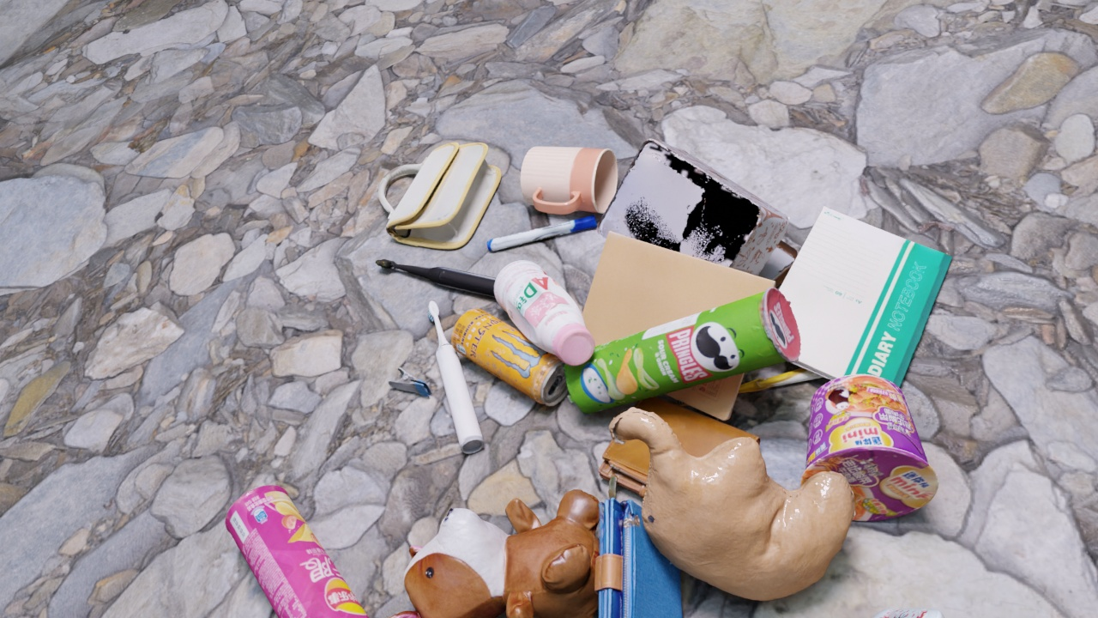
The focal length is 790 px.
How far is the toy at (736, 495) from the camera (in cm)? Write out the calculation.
Opposite edges: (609, 428), (850, 526)
Actual size parallel to the image plane: about 22.0 cm
Size in the image = sqrt((850 - 609)^2 + (526 - 428)^2) = 260 px
Depth = focal length * actual size / size in the image = 790 * 22.0 / 260 = 66.8 cm
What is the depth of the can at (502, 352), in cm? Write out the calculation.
Opposite edges: (454, 324), (567, 392)
Actual size parallel to the image plane: about 14.9 cm
Size in the image = sqrt((567 - 454)^2 + (392 - 324)^2) = 132 px
Depth = focal length * actual size / size in the image = 790 * 14.9 / 132 = 89.2 cm
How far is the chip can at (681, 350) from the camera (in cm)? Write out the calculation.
Opposite edges: (566, 380), (796, 321)
Actual size parallel to the image plane: about 23.6 cm
Size in the image = sqrt((796 - 566)^2 + (380 - 321)^2) = 237 px
Depth = focal length * actual size / size in the image = 790 * 23.6 / 237 = 78.7 cm
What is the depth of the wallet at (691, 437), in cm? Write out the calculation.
Opposite edges: (599, 471), (758, 438)
Actual size parallel to the image plane: about 16.1 cm
Size in the image = sqrt((758 - 599)^2 + (471 - 438)^2) = 162 px
Depth = focal length * actual size / size in the image = 790 * 16.1 / 162 = 78.5 cm
